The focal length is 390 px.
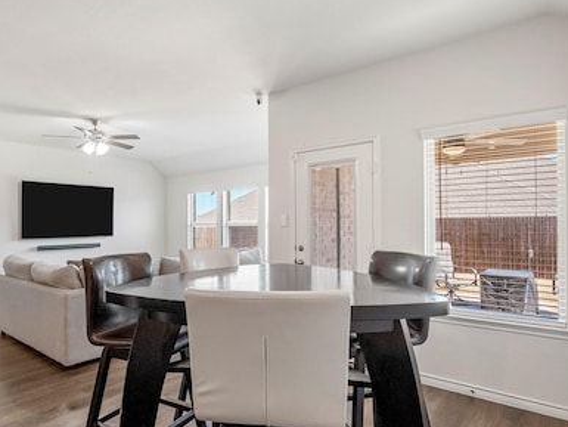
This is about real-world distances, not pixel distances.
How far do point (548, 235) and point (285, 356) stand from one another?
93.5 inches

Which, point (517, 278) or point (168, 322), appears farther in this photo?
point (517, 278)

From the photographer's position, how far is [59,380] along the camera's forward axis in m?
2.83

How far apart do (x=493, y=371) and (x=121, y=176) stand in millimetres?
6470

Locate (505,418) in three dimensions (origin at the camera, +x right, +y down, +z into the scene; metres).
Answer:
(1.34, 1.28, 2.58)

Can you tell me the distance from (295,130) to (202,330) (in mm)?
2897

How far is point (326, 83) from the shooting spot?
3.60 metres

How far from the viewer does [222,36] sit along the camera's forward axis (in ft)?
8.84

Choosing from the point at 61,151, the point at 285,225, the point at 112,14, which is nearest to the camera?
the point at 112,14

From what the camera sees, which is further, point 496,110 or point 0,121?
point 0,121

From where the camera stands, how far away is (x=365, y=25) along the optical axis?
2.70 metres

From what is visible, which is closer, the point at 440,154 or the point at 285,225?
the point at 440,154

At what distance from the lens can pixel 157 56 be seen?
2.95 metres

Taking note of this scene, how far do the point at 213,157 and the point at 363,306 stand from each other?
5848mm

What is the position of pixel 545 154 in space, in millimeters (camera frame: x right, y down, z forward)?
(1667, -377, 2797)

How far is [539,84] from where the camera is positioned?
9.08 feet

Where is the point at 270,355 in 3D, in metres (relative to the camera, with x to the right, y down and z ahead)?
(-0.05, 0.42, 1.13)

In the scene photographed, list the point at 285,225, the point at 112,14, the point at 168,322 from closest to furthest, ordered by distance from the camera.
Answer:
1. the point at 168,322
2. the point at 112,14
3. the point at 285,225

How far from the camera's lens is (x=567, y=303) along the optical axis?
2674 mm

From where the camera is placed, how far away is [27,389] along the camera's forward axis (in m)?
2.63

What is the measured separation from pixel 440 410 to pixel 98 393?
214 cm

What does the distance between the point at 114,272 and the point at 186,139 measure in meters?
4.30

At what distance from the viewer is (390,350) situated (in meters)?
1.34
